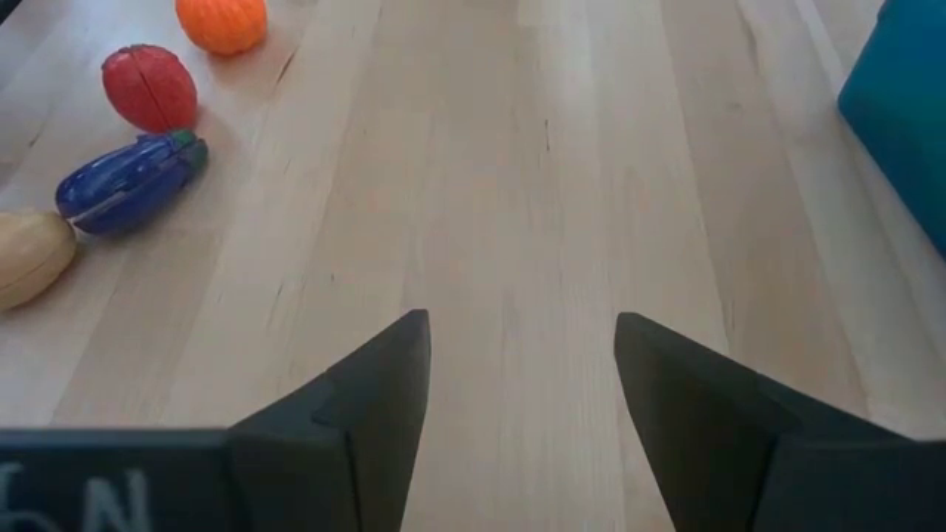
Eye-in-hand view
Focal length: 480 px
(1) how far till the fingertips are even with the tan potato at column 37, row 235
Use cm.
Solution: 11.0 cm.
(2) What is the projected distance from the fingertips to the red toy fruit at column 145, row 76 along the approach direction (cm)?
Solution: 17.6 cm.
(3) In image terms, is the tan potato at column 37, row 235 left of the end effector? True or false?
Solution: True.
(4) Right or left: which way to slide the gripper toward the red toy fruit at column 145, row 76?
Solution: Left.
